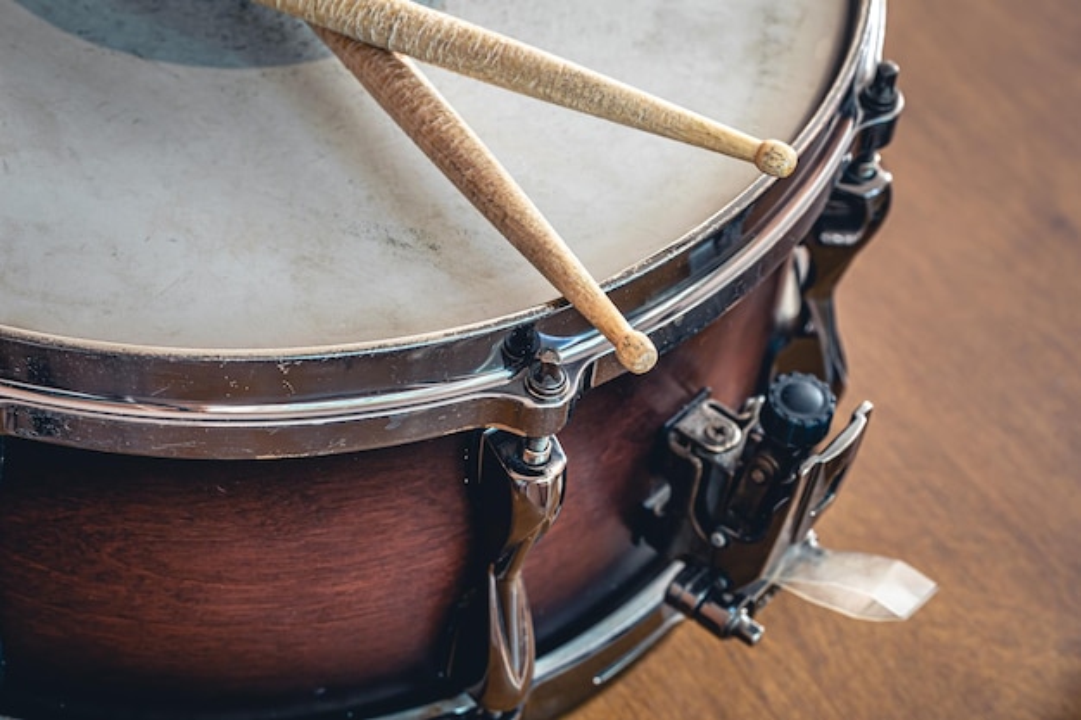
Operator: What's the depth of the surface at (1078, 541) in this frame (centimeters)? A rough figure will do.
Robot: 99
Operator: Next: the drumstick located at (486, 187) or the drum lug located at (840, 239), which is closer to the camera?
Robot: drumstick
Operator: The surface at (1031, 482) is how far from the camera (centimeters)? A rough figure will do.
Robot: 101
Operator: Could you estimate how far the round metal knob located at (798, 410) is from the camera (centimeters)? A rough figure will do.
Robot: 80
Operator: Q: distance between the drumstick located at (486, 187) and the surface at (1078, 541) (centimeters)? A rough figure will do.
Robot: 40
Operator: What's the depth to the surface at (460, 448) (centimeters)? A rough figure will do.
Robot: 75
